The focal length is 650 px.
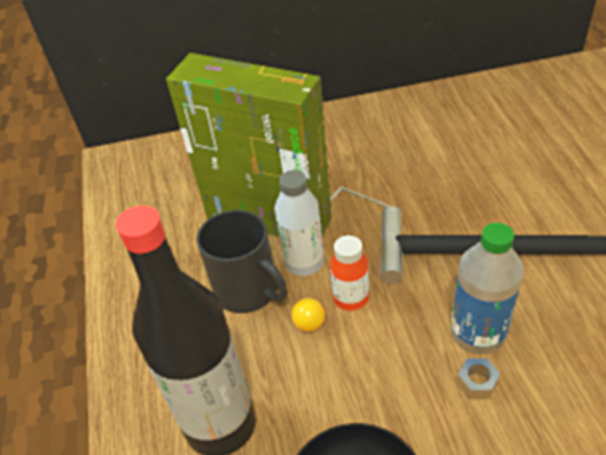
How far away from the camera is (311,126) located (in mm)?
733

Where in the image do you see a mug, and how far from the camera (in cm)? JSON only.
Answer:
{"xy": [245, 274], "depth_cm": 73.3}

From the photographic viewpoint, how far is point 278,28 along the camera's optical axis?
3.445 ft

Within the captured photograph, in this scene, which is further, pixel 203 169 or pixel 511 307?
pixel 203 169

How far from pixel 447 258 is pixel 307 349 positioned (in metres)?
0.218

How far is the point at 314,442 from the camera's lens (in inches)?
24.31

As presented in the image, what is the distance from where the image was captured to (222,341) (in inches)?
21.65

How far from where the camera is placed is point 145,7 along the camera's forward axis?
3.235 feet

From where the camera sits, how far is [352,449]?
2.066 ft

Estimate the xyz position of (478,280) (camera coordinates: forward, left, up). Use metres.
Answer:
(0.633, -0.173, -0.052)

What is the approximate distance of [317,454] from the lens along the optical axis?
0.622m

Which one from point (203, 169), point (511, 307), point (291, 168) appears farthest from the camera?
point (203, 169)

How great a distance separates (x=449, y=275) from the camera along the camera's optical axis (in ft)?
2.602

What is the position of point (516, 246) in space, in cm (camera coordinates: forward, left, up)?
(78.9, -26.3, -2.3)

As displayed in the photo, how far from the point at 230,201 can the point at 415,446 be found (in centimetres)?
39.0

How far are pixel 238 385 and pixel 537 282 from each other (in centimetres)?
39.3

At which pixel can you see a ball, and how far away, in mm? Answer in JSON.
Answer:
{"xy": [307, 314], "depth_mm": 729}

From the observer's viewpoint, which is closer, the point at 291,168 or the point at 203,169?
the point at 291,168

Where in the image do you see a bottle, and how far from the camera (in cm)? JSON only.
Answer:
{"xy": [486, 291], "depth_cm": 63.2}

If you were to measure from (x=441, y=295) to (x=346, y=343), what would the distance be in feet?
0.435
